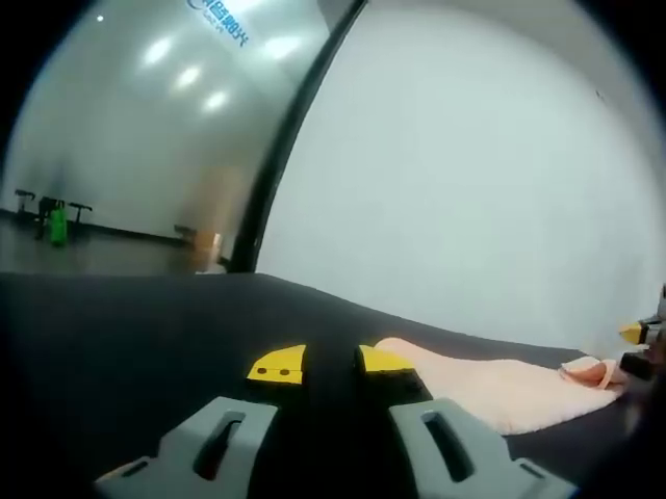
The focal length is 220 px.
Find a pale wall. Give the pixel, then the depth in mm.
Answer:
(467, 156), 522 mm

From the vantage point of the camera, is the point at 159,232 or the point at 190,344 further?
the point at 159,232

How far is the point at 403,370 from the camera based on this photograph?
0.273 ft

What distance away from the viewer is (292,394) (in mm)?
71

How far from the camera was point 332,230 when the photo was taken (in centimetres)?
60.0

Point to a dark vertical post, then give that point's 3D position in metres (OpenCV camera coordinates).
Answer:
[281,135], at (-0.180, -0.369, 0.627)

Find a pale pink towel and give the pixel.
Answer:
(501, 390)

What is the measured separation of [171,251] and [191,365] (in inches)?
15.47

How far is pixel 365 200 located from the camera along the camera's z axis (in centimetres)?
58.5

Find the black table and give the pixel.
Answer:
(125, 344)

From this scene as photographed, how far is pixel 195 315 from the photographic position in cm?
20.1

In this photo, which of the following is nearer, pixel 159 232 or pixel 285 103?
pixel 159 232

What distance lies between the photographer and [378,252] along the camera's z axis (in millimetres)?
568

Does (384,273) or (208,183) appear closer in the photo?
(208,183)

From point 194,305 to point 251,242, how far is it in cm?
42.8

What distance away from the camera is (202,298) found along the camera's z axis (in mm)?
255

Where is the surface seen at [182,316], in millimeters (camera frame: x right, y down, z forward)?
(-165, 71, 185)

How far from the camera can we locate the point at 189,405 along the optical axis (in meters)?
0.082

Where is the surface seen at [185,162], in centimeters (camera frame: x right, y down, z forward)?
(-32.1, -18.5, 35.8)

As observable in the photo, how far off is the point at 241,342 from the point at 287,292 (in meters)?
0.273

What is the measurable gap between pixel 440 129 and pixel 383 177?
253 millimetres
